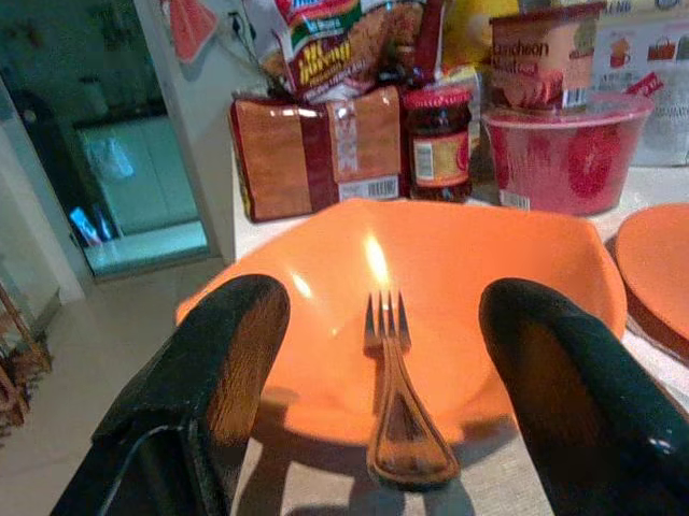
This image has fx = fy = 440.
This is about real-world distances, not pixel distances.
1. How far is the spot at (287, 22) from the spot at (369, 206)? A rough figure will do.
21 cm
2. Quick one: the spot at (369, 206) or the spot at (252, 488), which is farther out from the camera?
the spot at (369, 206)
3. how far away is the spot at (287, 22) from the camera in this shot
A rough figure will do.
38 cm
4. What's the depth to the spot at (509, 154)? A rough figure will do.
37 cm
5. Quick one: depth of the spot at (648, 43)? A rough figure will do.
39 cm
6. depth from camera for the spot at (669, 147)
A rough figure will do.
43 cm
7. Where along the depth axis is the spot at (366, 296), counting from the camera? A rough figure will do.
26 cm
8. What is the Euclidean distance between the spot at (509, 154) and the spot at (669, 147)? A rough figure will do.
19 cm
